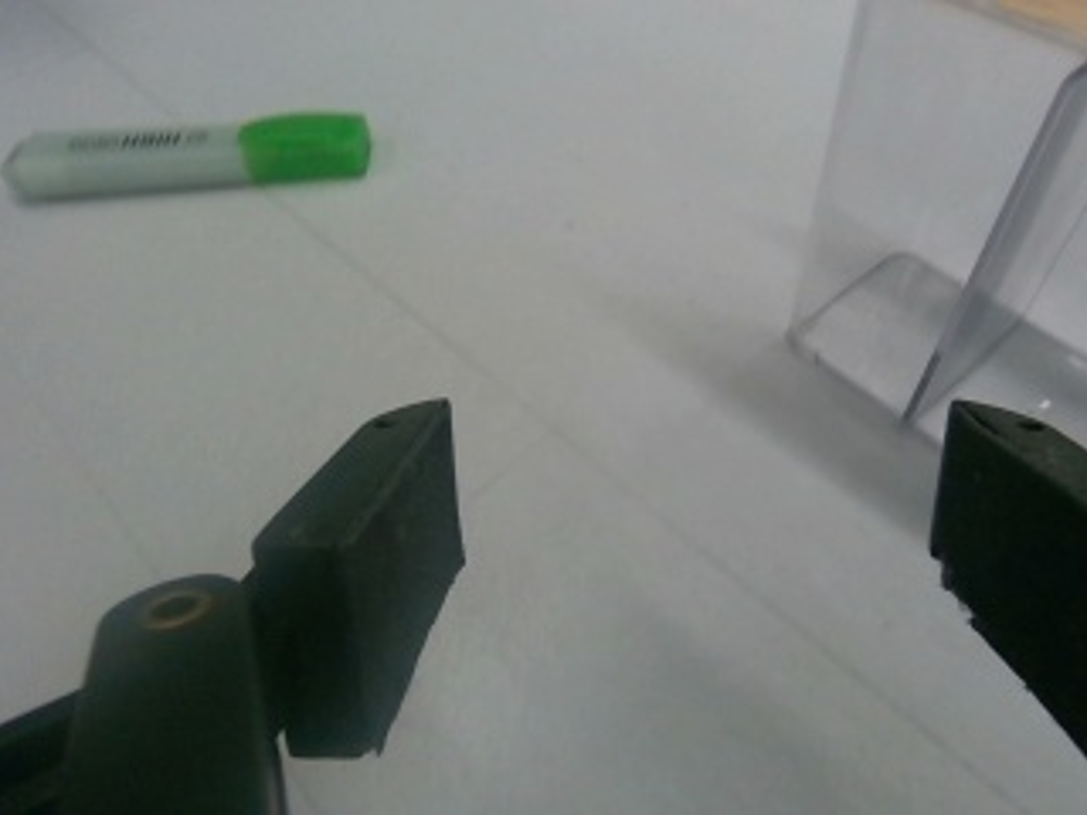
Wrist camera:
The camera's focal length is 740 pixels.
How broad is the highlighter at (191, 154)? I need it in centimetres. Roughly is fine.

2cm.

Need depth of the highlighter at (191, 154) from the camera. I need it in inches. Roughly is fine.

10in.

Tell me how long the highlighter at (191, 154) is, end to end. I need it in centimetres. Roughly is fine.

12cm.

